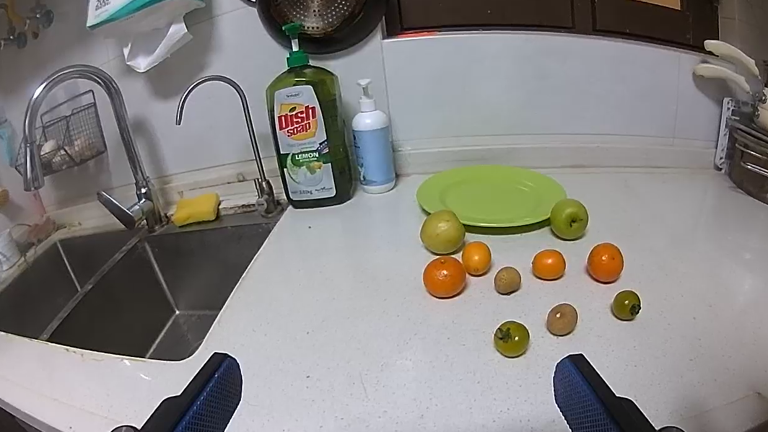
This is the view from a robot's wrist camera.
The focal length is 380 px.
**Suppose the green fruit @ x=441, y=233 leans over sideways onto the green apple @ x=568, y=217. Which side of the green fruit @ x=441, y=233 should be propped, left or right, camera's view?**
Right.

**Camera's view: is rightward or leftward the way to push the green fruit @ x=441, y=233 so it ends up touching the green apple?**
Rightward.

